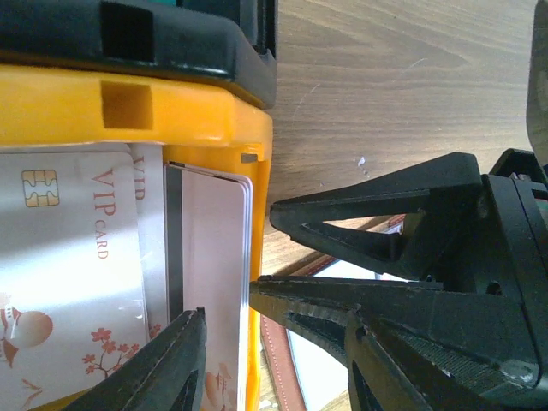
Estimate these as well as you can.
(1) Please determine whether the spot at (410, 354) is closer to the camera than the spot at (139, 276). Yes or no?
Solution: yes
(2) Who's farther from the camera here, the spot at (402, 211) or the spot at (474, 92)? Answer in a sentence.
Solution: The spot at (474, 92) is further.
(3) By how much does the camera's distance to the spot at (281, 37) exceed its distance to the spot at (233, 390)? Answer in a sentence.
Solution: Depth difference is 3.1 centimeters.
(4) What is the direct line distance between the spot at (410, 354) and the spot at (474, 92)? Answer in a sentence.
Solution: That's roughly 24.2 centimeters.
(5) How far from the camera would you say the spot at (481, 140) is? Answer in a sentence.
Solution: The depth is 26.2 centimeters.
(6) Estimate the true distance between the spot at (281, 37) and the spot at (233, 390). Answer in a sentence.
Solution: The distance is about 14.3 centimeters.
